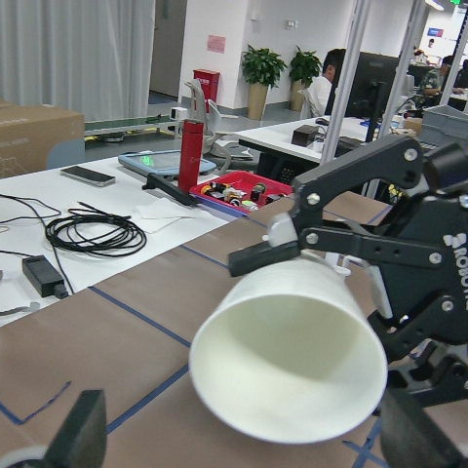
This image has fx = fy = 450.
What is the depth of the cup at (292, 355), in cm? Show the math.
Real size ≈ 8.2 cm
Opposite edges: (207, 406), (362, 315)
Size in pixels = √((362 − 207)² + (406 − 315)²) = 180 px
Depth = focal length × real size ÷ size in pixels = 450 × 8.2 ÷ 180 = 20.5 cm
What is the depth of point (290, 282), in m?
0.194
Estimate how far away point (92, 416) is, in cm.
12.8
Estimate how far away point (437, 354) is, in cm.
24.6
